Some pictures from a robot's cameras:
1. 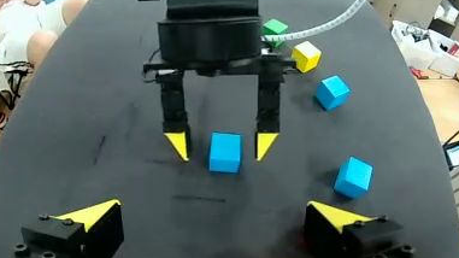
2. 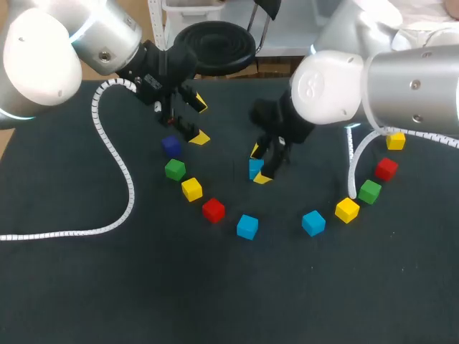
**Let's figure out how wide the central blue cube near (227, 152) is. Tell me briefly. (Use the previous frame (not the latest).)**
To grasp the central blue cube near (227, 152), the gripper must open about 1.3 in.

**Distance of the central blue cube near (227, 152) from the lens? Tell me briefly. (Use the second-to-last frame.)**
The camera is separated from the central blue cube near (227, 152) by 9.9 in.

